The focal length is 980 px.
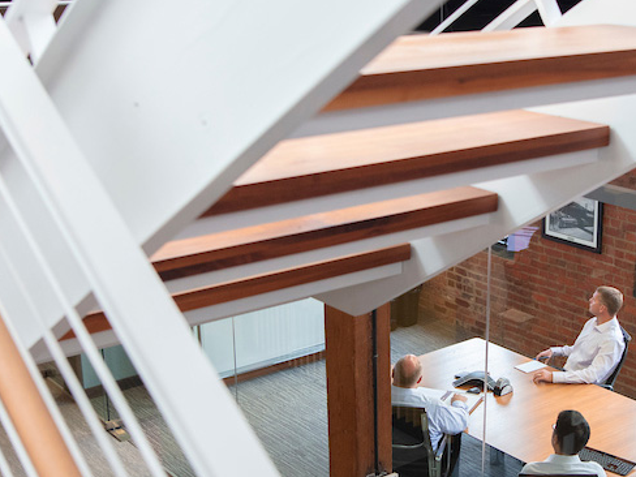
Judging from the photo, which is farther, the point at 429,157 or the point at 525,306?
the point at 525,306

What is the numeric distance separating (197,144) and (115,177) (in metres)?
0.19

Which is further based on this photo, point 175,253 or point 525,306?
point 525,306

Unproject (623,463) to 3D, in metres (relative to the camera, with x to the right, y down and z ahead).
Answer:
(1.22, 0.90, 3.80)

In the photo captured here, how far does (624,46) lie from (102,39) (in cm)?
71

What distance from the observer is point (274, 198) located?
1.50 m

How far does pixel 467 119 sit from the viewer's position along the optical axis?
1871 mm

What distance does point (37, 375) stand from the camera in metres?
1.12

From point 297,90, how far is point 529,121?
0.95 m

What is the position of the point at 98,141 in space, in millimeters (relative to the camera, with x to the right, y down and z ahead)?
(-268, -119, 1274)

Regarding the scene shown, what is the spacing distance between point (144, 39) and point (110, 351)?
5424 millimetres

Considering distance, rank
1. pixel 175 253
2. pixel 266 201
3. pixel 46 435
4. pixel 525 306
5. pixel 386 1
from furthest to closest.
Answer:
pixel 525 306, pixel 175 253, pixel 266 201, pixel 46 435, pixel 386 1

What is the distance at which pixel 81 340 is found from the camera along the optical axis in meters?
1.02

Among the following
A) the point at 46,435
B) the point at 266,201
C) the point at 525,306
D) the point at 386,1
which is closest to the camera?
the point at 386,1

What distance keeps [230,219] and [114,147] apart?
281mm

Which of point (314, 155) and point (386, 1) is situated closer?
point (386, 1)

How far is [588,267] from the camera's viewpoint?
12.7 feet

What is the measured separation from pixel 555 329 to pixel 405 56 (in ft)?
9.60

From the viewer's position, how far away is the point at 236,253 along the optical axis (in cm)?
194

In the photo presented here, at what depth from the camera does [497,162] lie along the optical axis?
63.5 inches

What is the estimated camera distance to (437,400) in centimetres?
452

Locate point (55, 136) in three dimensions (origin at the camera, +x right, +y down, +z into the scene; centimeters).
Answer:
(-27, -11, 108)

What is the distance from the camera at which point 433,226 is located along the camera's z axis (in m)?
2.13
